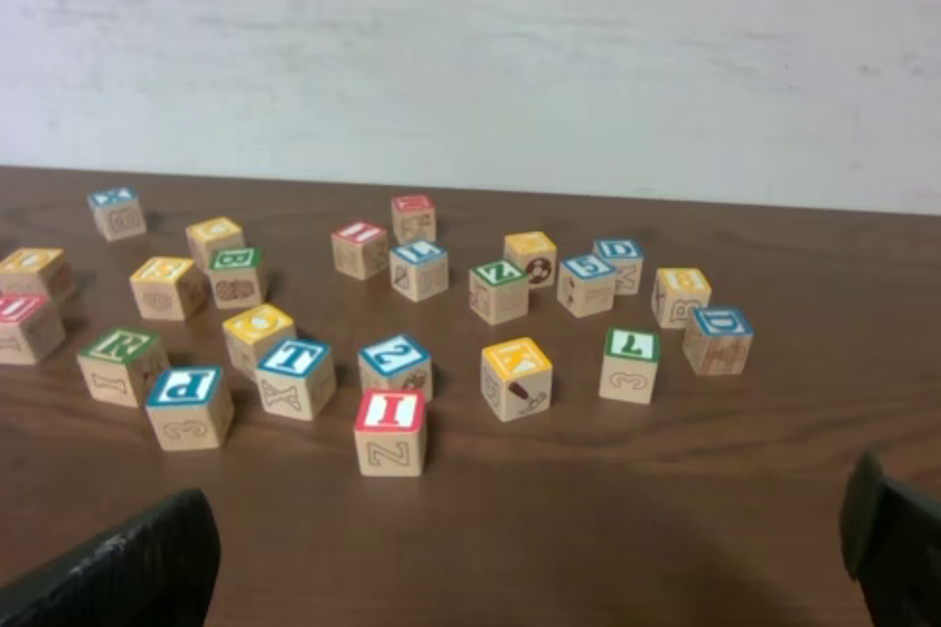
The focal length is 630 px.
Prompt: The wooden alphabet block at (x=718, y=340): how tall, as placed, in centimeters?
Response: 3.3

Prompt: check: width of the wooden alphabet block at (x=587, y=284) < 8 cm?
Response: Yep.

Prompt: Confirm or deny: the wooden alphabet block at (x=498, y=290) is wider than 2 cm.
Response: Yep.

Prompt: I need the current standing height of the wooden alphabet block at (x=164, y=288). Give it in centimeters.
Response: 3.2

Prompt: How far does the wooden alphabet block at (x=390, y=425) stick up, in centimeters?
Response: 3.1

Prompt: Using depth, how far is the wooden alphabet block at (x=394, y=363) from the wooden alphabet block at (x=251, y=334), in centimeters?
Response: 8.6

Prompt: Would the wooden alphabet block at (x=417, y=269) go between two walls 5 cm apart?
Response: Yep.

